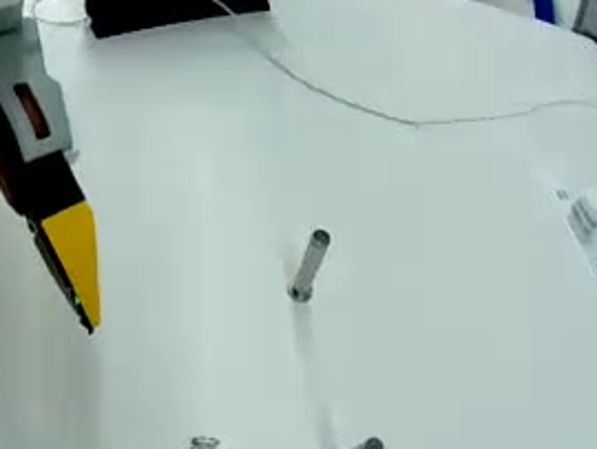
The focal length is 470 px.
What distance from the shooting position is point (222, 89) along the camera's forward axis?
1.435ft

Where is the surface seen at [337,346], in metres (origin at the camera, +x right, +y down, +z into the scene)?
(0.027, 0.075, 0.290)

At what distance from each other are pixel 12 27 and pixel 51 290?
182mm

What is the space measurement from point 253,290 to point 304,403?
81mm

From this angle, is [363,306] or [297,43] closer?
[363,306]

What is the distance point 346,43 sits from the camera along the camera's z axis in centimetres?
54.4

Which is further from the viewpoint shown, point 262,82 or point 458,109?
point 458,109

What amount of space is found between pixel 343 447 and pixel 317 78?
1.178 feet

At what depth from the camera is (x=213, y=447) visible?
0.230 meters

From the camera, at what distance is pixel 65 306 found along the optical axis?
0.264 m

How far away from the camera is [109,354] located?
0.826ft

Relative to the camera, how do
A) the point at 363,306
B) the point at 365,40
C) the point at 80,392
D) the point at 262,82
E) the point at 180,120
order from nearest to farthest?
the point at 80,392
the point at 363,306
the point at 180,120
the point at 262,82
the point at 365,40

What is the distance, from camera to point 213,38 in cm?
50.2

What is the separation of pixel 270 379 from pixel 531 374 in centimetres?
20.2

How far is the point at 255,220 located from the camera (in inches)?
13.40

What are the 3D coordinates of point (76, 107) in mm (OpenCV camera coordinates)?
(-200, -115, 391)

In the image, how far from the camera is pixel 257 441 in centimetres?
24.1

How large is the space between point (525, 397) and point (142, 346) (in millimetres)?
271

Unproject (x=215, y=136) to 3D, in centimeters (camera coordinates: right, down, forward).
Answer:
(-6.8, -7.6, 39.1)

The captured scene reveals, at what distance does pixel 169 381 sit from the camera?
0.251 metres

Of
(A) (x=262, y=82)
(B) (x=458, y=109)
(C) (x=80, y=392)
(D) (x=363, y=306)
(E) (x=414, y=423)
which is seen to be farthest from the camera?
(B) (x=458, y=109)

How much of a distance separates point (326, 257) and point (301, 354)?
0.253 feet

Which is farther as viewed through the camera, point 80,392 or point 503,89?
point 503,89
